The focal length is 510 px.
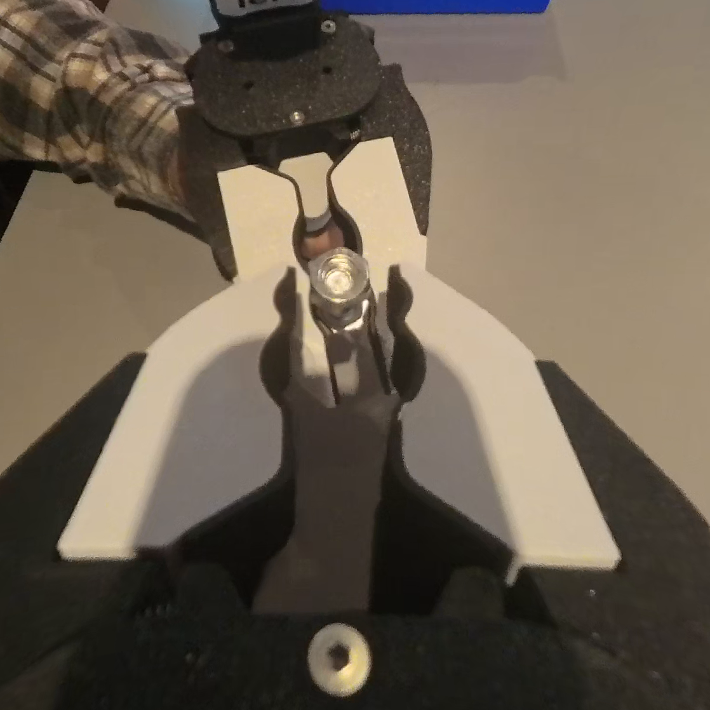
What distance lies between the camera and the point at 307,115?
18.0 centimetres

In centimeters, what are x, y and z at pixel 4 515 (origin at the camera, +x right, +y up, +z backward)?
(-4.5, -2.0, -6.7)

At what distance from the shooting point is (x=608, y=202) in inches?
13.16

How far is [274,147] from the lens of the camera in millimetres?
187

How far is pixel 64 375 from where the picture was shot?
289 millimetres

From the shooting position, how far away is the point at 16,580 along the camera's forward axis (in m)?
0.061

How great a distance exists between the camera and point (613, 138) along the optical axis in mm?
355

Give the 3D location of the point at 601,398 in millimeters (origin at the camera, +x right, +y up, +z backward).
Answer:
(133, -21, -284)

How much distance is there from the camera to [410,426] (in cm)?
8.1

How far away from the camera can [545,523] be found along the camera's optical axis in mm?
69

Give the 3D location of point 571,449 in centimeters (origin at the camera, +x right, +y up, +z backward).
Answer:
(3.2, -1.4, -7.9)

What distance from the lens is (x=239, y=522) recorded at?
6.8 cm

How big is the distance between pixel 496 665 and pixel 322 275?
0.106 metres
